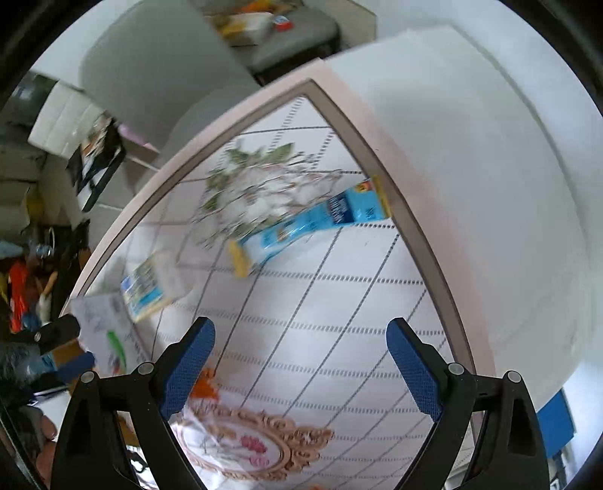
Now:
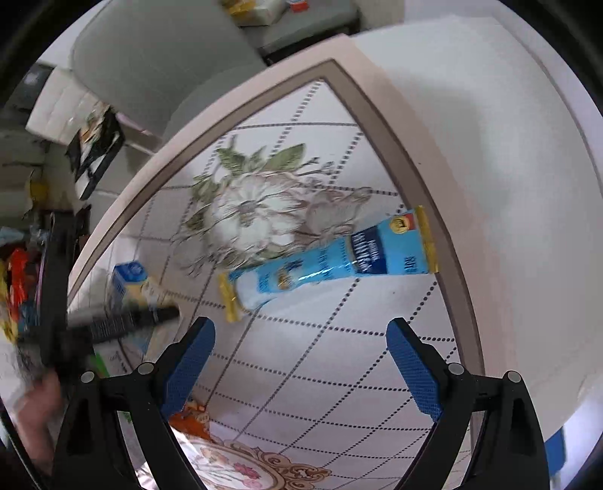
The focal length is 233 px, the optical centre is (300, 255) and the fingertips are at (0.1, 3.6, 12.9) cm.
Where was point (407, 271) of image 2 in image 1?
[369, 218]
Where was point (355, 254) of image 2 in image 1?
[330, 210]
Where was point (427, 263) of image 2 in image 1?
[383, 211]
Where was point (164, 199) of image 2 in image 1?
[183, 190]
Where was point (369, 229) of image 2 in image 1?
[340, 194]
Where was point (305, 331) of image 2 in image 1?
[300, 281]
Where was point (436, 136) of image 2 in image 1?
[389, 129]
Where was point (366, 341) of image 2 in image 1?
[350, 285]
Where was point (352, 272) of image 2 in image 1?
[330, 223]
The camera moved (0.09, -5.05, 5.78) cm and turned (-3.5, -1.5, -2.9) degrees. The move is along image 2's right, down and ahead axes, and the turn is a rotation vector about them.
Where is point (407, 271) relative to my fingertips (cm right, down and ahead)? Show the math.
Same point in image 1: (369, 218)
Lens distortion: small
Without the rotation = (369, 218) rotated by (3.5, 1.5, 2.9) degrees = (379, 207)
Disparity in y = 207 − 271 = -64 px
Pixels from centre = 207 − 255 = -48 px
Depth = (focal length × move down − pixels from centre × move ahead) ÷ disparity = (233 × (-5.05) − (-48) × 5.78) ÷ (-64) = (-1176.65 − (-277.44)) ÷ (-64) = -899.21 ÷ (-64) = 14.1 cm
Right of the camera ≈ 7.1 cm
Down from the camera ≈ 1.0 cm
From the fingertips = (right, down, depth) − fingertips = (7.1, 1.0, 14.1) − (0.1, 3.6, 12.9) = (7.0, -2.6, 1.2) cm
Between the fingers? no
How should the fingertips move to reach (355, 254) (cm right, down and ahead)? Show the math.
Same point in image 1: (330, 210)
Lens distortion: small
Without the rotation = (330, 210) rotated by (3.5, 1.5, 2.9) degrees = (339, 197)
Disparity in y = 197 − 254 = -57 px
Pixels from centre = 197 − 255 = -58 px
Depth = (focal length × move down − pixels from centre × move ahead) ÷ disparity = (233 × (-5.05) − (-58) × 5.78) ÷ (-57) = (-1176.65 − (-335.24)) ÷ (-57) = -841.41 ÷ (-57) = 14.8 cm
Right of the camera = (x − centre x) × depth ÷ focal length = (355 − 300) × 14.8 ÷ 233 = 3.5 cm
Down from the camera = (y − centre y) × depth ÷ focal length = (254 − 255) × 14.8 ÷ 233 = -0.1 cm
From the fingertips = (right, down, depth) − fingertips = (3.5, -0.1, 14.8) − (0.1, 3.6, 12.9) = (3.4, -3.7, 1.9) cm
Between the fingers? no
